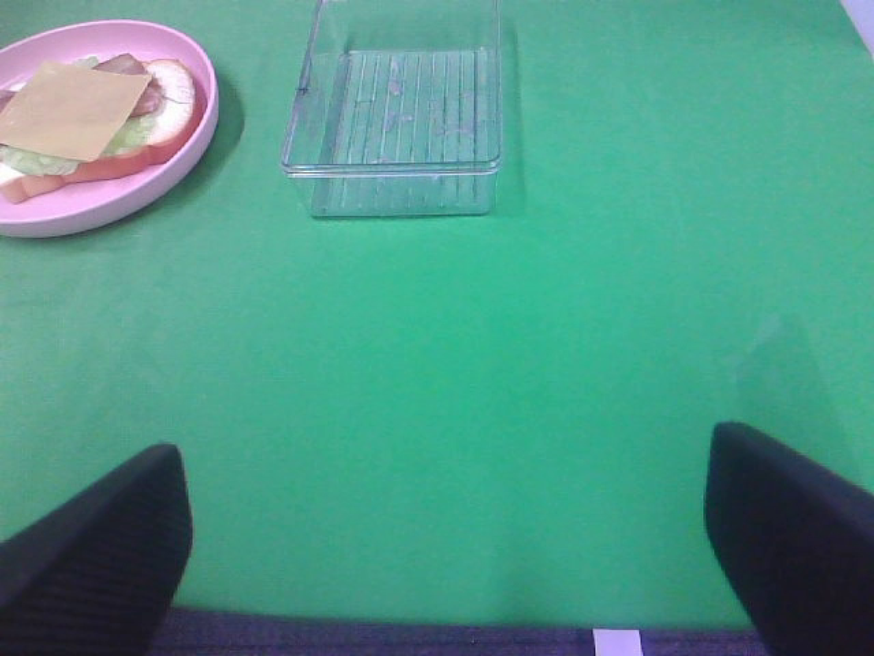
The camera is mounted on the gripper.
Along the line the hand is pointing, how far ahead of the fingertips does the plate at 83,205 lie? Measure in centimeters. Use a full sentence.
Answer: The forward offset of the plate at 83,205 from the gripper's fingertips along the approach axis is 35.3 cm.
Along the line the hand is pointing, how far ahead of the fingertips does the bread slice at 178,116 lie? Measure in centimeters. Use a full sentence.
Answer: The forward offset of the bread slice at 178,116 from the gripper's fingertips along the approach axis is 38.9 cm.
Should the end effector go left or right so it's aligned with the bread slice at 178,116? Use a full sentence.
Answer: To bring the tool in line with the bread slice at 178,116, nudge it left.
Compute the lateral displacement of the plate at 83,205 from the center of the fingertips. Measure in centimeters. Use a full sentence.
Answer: To line the gripper up with the plate at 83,205, it needs to move 22.6 cm to the left.
